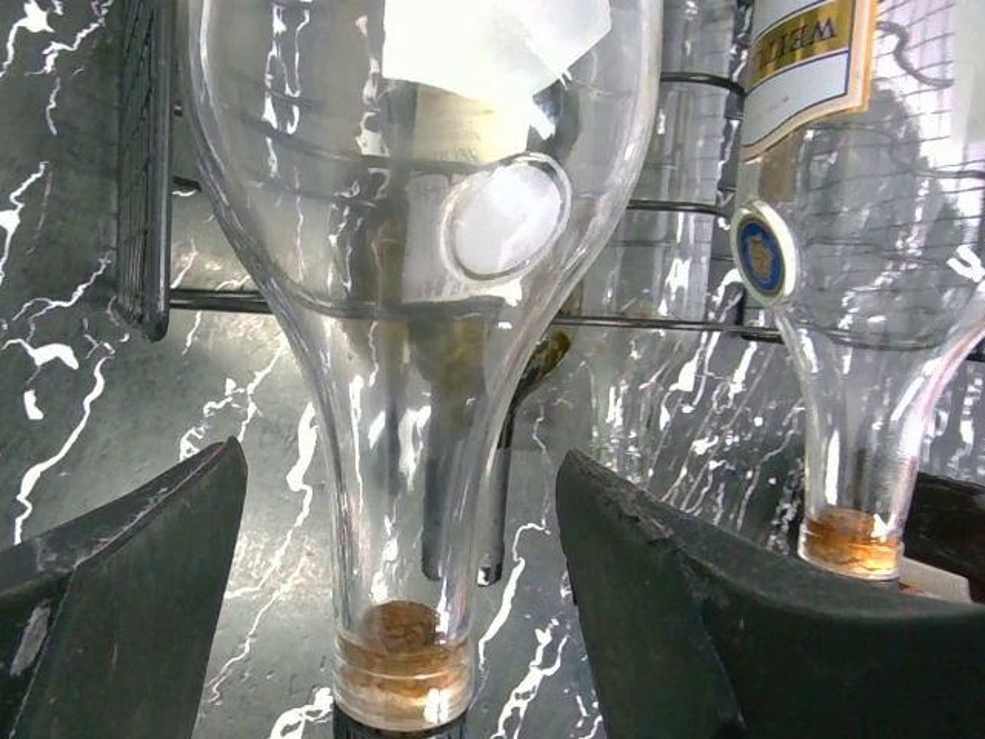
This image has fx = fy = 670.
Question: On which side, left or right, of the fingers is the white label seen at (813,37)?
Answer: right

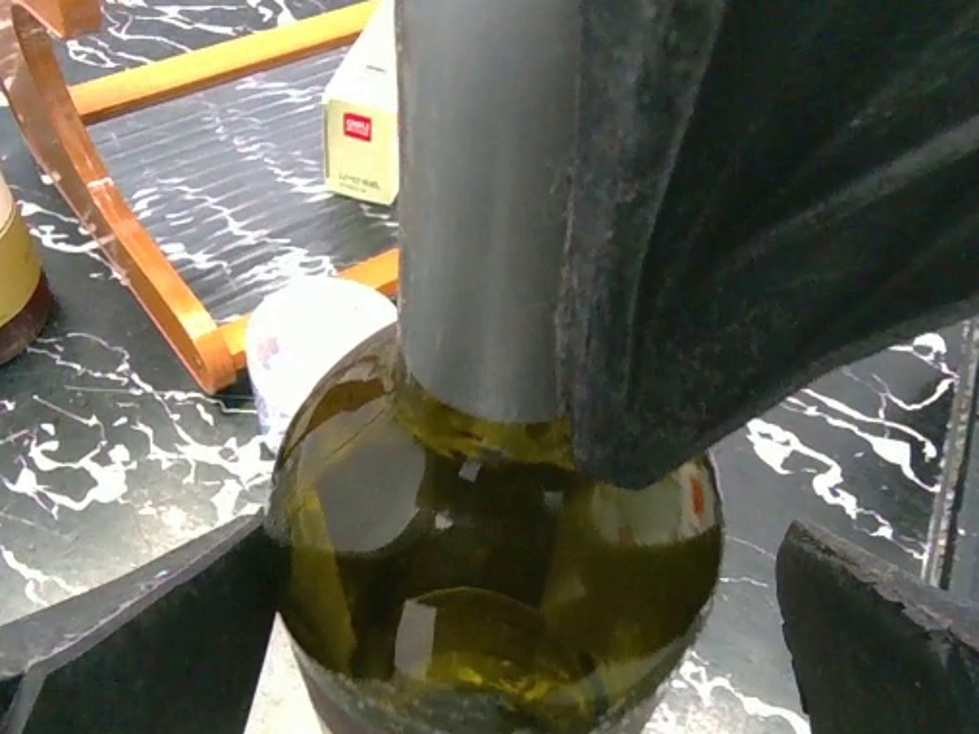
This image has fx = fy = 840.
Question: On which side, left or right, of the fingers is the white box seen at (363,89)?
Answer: left

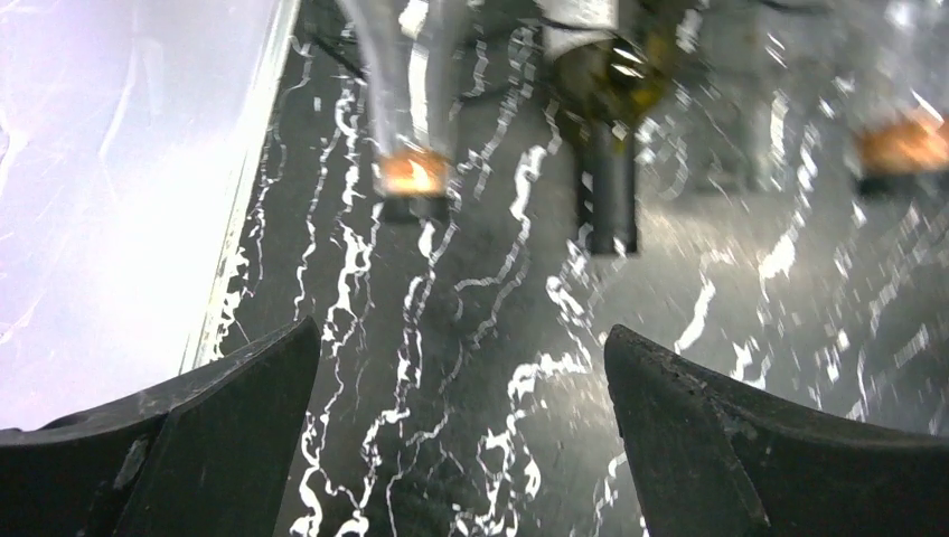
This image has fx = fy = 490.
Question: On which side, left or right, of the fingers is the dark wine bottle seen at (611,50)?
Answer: right

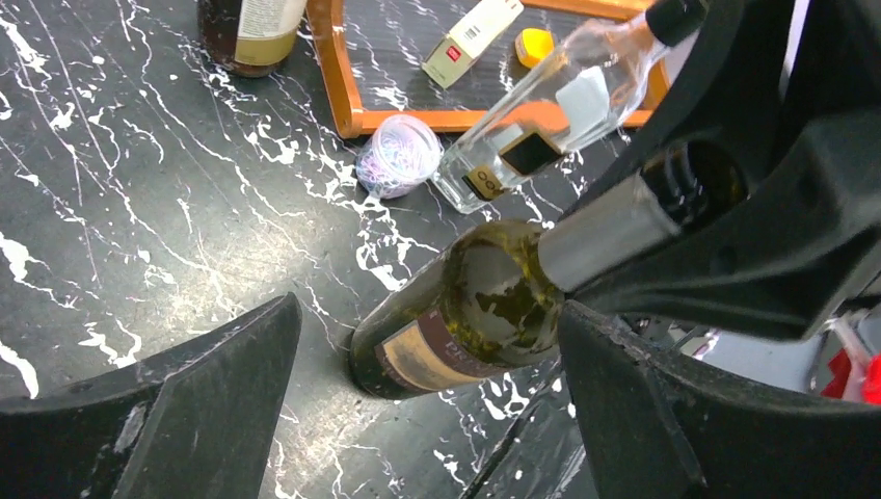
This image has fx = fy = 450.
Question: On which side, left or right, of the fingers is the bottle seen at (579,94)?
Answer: right

